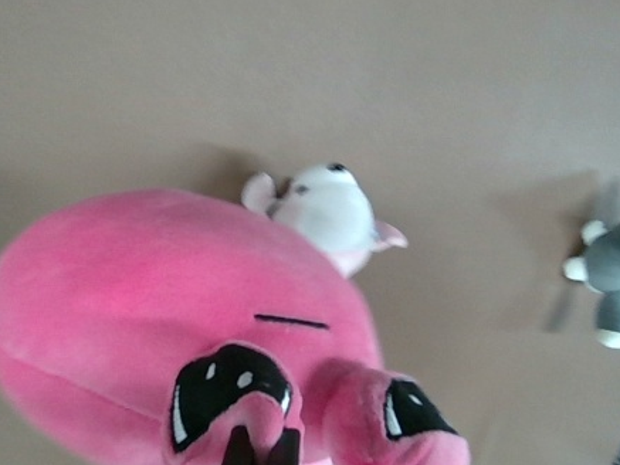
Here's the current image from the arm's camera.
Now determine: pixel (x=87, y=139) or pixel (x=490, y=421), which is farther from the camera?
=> pixel (x=490, y=421)
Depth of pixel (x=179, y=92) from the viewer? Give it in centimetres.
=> 55
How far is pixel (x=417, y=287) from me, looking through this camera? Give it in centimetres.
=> 79
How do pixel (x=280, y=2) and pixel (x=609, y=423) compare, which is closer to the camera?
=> pixel (x=280, y=2)
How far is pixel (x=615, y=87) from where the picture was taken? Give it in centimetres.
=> 88
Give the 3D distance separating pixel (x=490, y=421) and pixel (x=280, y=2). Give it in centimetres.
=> 80
